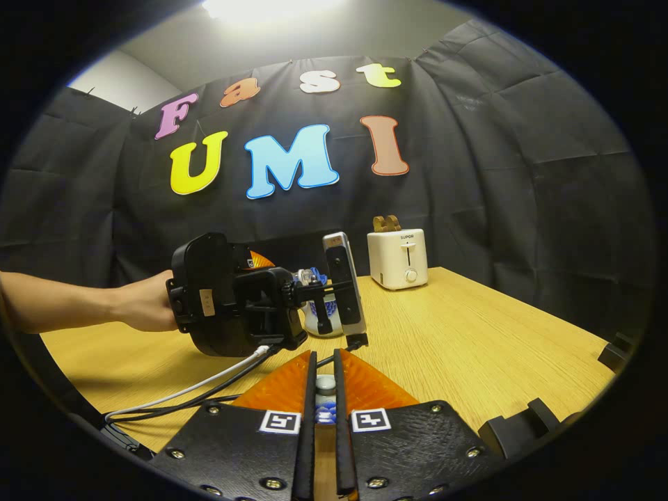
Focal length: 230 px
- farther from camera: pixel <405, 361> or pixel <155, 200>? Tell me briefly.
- From the camera's viewpoint, the farther of pixel <405, 361> and pixel <155, 200> is pixel <155, 200>.
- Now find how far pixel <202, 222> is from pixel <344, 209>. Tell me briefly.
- The straight-line distance between pixel <344, 209> and pixel <202, 222> is 22.0 in.
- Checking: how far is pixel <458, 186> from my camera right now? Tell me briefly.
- Pixel <458, 186> has a depth from the camera of 28.4 in.
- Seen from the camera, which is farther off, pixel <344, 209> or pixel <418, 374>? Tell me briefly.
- Out of pixel <344, 209> and pixel <418, 374>, the one further from the camera is pixel <344, 209>.
